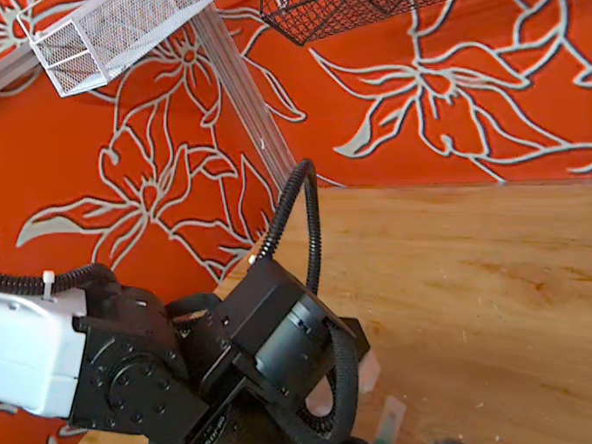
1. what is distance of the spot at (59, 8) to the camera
76.0 cm
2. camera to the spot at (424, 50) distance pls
78.3 cm
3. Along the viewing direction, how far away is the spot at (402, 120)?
86.8 cm
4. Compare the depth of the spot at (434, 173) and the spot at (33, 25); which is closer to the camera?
the spot at (33, 25)
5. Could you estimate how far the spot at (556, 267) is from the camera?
66.2 cm
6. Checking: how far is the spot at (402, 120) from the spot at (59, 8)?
50.7 cm
